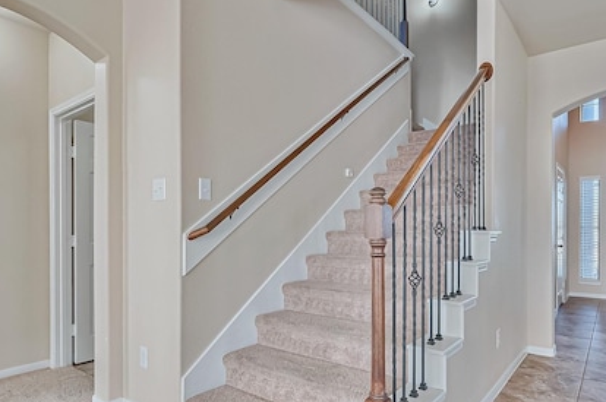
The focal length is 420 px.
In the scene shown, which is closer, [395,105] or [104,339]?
[104,339]

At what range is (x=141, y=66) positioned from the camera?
2556mm

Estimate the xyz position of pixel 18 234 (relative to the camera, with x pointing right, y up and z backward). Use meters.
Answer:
(-2.23, -0.27, -3.29)

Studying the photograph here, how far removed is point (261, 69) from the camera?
9.25 feet

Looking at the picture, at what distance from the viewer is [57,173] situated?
135 inches

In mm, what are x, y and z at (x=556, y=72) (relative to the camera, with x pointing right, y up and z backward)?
(2210, 1111, -3752)

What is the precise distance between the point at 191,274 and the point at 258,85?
130cm

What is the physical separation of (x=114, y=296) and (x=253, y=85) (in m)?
1.58

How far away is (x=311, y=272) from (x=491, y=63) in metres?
1.91

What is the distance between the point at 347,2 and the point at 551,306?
316 cm

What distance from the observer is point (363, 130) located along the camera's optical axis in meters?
3.83

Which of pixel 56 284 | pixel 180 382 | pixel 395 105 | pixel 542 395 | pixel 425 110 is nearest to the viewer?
pixel 180 382

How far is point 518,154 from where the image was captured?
138 inches

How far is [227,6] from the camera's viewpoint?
2601mm

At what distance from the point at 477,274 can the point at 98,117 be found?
2.46 metres

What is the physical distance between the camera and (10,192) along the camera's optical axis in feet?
10.8

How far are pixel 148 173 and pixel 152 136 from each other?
0.21 metres

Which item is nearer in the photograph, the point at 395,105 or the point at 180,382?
the point at 180,382

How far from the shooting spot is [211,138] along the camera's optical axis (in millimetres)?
2444

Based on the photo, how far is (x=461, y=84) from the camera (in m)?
5.31

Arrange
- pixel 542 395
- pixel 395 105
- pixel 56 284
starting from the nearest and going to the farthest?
pixel 542 395, pixel 56 284, pixel 395 105

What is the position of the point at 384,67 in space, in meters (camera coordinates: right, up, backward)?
(0.79, 1.29, -4.21)

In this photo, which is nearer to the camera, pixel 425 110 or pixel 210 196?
pixel 210 196
